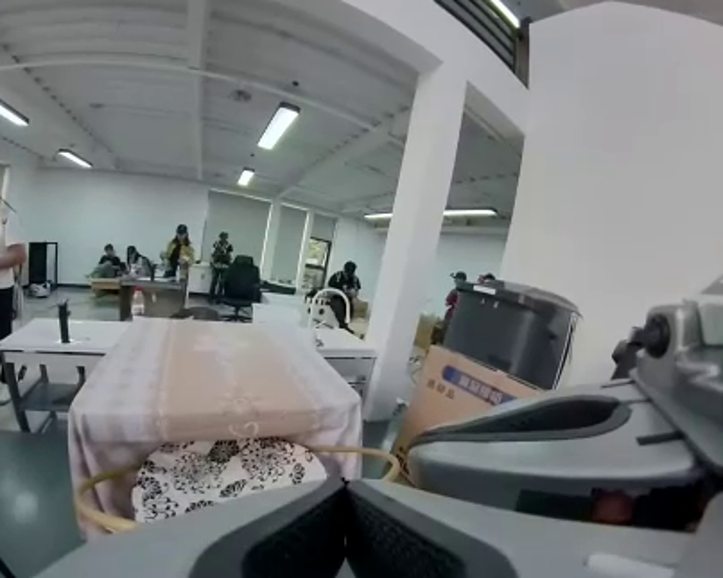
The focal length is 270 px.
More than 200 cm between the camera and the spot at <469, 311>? no
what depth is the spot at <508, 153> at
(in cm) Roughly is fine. Maybe 281 cm.
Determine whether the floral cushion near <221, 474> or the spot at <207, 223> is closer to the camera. The floral cushion near <221, 474>, I think.
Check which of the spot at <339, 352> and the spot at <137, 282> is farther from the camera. It's the spot at <137, 282>.
